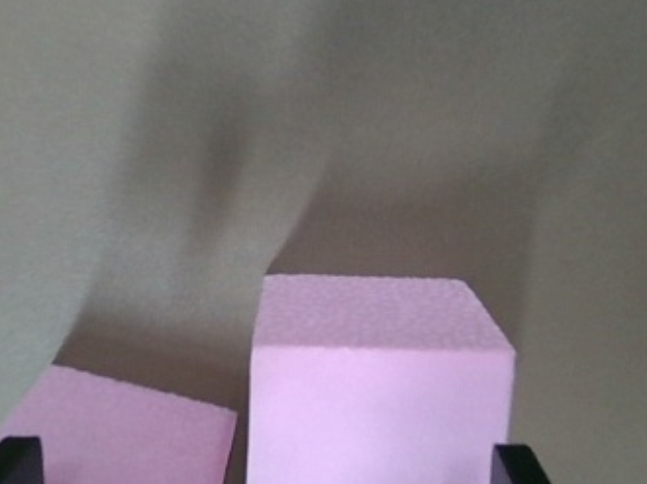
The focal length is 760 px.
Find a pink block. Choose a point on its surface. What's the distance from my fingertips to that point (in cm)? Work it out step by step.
Where the fingertips would meet: pixel (268, 483), depth ≈ 16.4 cm
Pink block: pixel (381, 383), depth ≈ 17.0 cm
Forward = object depth - fingertip depth = 17.0 - 16.4 = 0.6 cm
Right of the fingertips ≈ 2.5 cm
Down from the fingertips ≈ -2.0 cm
Total distance = √(forward² + right² + down²) = √(0.6² + 2.5² + (-2.0)²) = 3.3 cm
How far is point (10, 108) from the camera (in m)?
0.218
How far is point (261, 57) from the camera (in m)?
0.215
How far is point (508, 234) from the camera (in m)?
0.225
